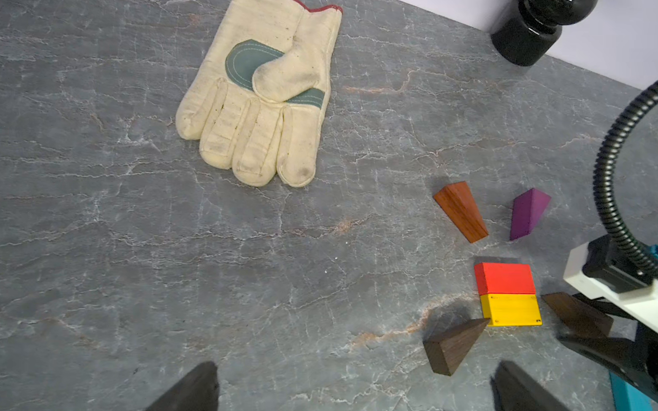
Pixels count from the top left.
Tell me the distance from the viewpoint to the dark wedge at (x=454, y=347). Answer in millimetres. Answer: The dark wedge at (x=454, y=347) lies at roughly 229 millimetres from the camera.
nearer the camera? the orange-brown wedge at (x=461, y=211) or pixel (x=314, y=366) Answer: Comparing the orange-brown wedge at (x=461, y=211) and pixel (x=314, y=366), the smaller distance from the camera belongs to pixel (x=314, y=366).
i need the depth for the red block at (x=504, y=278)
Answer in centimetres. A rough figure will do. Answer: The red block at (x=504, y=278) lies at roughly 28 centimetres from the camera.
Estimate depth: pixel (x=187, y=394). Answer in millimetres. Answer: The distance from the camera to pixel (x=187, y=394) is 81 millimetres.
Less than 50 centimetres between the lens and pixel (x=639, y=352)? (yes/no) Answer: Yes.
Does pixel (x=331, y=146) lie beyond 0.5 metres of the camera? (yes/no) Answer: No.
